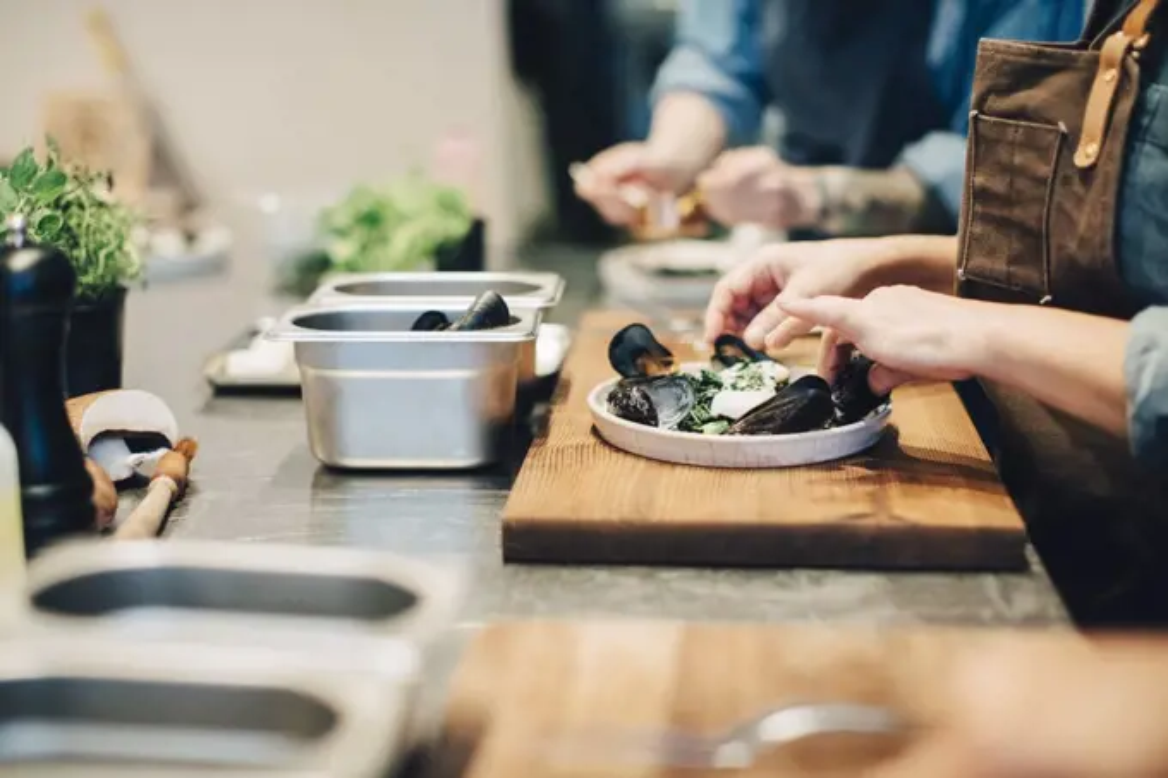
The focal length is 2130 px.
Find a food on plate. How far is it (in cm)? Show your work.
Location: (730, 390)
Edge pixels: (620, 380), (882, 404)
Size in the image = sqrt((882 - 620)^2 + (404 - 380)^2) = 263 px
Physical size: about 17.0 cm
Distance from the camera = focal length * physical size / size in the image = 2130 * 17.0 / 263 = 137.7 cm
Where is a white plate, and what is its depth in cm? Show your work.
Location: (736, 445)
Edge pixels: (598, 431), (869, 445)
Size in the image = sqrt((869 - 598)^2 + (445 - 431)^2) = 271 px
Physical size: about 17.1 cm
Distance from the camera = focal length * physical size / size in the image = 2130 * 17.1 / 271 = 134.4 cm
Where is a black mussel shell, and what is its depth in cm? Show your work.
Location: (790, 411)
Edge pixels: (727, 433), (830, 395)
Size in the image = sqrt((830 - 727)^2 + (433 - 395)^2) = 110 px
Physical size: about 6.9 cm
Distance from the camera = focal length * physical size / size in the image = 2130 * 6.9 / 110 = 133.6 cm
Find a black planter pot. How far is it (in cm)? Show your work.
Location: (95, 344)
Edge pixels: (85, 394), (119, 287)
Size in the image = sqrt((119 - 85)^2 + (394 - 287)^2) = 112 px
Physical size: about 7.7 cm
Distance from the camera = focal length * physical size / size in the image = 2130 * 7.7 / 112 = 146.4 cm
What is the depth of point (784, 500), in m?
1.268
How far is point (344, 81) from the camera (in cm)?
265.5
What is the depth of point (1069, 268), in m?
1.382
